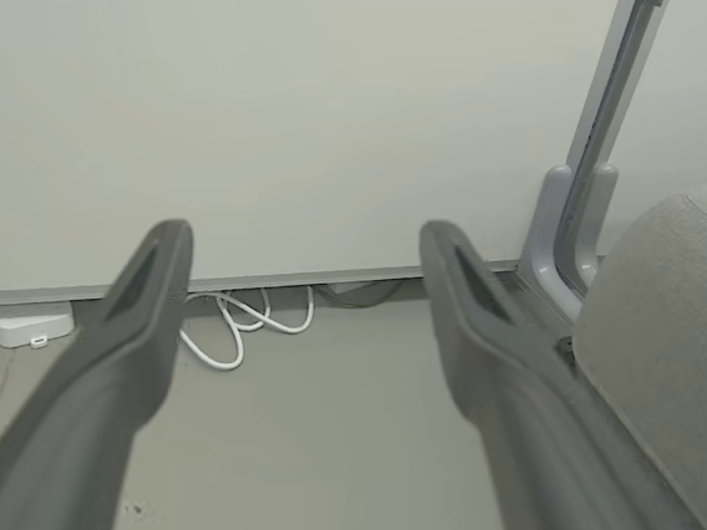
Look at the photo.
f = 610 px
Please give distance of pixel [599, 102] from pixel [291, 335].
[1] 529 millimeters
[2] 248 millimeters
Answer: [1]
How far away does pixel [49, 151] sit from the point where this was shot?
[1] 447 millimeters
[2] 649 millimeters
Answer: [2]
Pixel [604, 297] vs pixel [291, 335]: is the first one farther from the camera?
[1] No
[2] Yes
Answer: [1]
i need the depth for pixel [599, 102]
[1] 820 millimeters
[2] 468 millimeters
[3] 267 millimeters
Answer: [1]
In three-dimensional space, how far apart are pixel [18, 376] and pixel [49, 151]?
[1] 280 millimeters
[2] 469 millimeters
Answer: [1]
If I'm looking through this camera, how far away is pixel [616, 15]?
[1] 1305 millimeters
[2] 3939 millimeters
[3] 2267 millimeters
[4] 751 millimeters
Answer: [4]
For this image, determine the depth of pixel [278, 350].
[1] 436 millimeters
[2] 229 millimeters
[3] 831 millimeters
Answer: [3]
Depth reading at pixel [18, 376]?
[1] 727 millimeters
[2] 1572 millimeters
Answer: [1]
